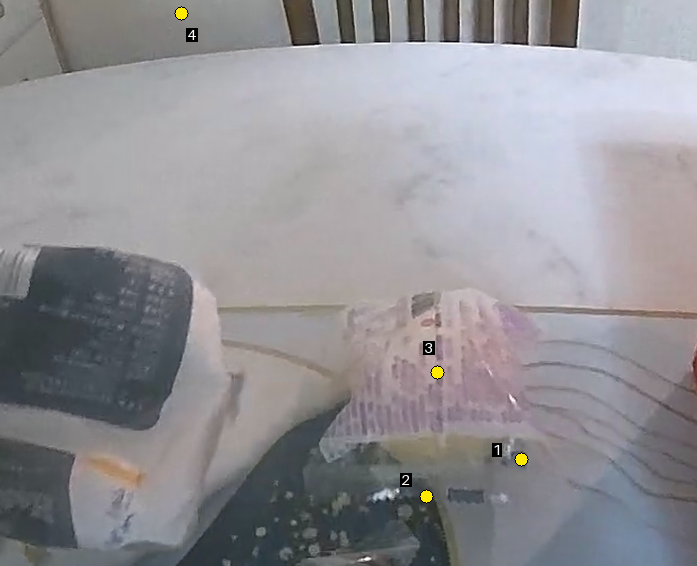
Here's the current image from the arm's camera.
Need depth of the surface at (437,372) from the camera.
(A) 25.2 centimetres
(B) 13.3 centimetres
A
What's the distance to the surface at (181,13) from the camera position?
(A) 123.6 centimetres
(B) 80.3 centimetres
A
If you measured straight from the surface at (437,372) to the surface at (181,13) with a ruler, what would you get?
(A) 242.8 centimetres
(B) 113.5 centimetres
B
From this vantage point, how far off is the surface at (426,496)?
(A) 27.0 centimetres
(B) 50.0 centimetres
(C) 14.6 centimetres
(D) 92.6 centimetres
A
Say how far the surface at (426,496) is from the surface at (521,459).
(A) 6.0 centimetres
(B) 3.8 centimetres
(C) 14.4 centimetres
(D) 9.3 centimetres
B
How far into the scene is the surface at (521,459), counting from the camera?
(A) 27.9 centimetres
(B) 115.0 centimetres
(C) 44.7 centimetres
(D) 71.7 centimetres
A
